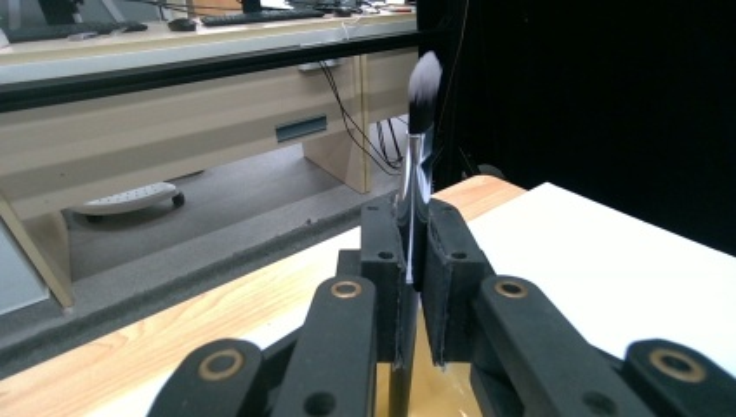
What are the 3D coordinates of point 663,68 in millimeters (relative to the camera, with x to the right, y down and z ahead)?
(739, -350, 935)

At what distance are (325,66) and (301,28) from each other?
17.6cm

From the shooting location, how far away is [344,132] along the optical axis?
1.69 m

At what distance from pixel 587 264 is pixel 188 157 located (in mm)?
1221

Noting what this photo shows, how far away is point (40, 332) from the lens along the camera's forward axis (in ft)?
3.70

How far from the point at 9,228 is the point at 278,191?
96.9cm

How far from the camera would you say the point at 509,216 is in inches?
17.39

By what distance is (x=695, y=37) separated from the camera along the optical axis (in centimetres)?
86.8

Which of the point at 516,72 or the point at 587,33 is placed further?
the point at 516,72

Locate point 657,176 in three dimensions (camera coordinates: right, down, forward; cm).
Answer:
(79.9, -9.0, 103.6)

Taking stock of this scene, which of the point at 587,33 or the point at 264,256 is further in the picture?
the point at 264,256

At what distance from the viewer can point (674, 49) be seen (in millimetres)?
905

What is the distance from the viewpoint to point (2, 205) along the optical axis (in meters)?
1.00

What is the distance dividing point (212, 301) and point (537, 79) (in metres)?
1.23

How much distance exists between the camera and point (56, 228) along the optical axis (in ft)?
4.62

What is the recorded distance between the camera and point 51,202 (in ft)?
3.55

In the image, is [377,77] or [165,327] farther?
[377,77]

